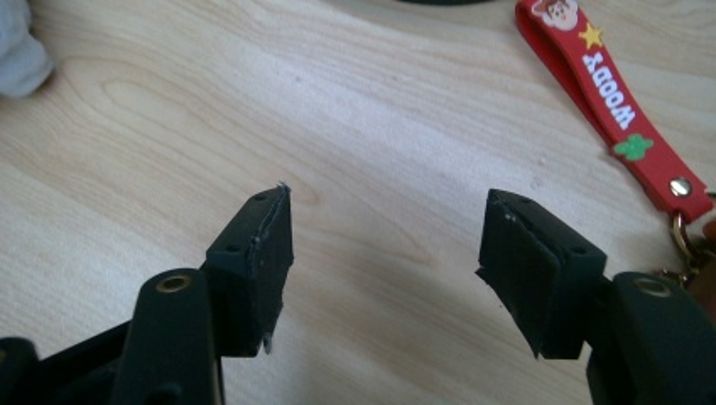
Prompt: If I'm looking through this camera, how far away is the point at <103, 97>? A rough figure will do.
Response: Depth: 6 in.

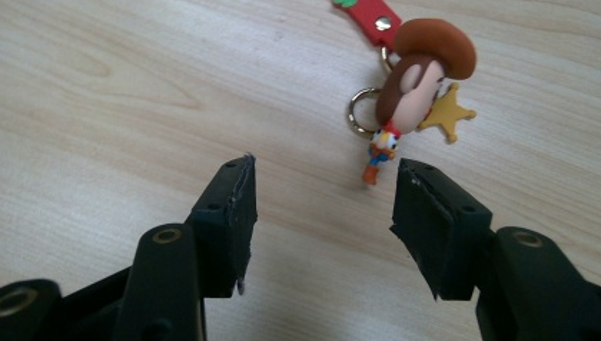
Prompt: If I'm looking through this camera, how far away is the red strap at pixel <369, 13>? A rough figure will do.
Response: Depth: 6 in.

